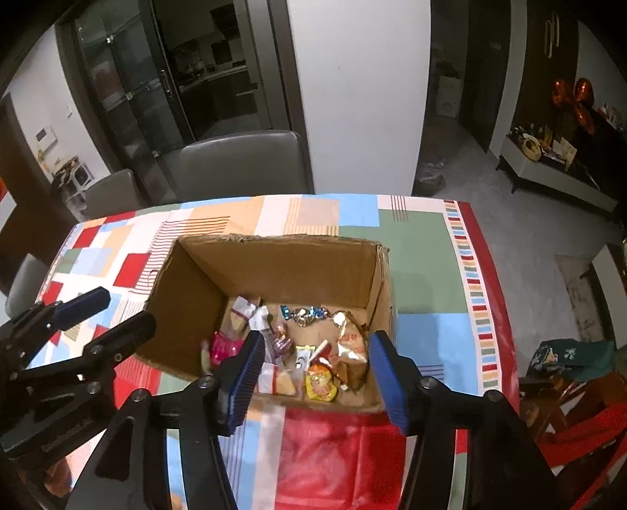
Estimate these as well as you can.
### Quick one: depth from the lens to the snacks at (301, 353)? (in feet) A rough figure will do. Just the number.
1

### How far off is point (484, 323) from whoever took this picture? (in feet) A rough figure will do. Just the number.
1

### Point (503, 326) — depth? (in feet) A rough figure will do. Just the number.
1

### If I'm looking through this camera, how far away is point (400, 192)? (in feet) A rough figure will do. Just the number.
4

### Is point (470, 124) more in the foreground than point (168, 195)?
no

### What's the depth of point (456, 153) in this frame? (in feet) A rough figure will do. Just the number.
6

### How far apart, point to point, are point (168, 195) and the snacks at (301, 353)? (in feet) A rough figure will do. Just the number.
6

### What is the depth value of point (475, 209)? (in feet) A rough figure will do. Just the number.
5

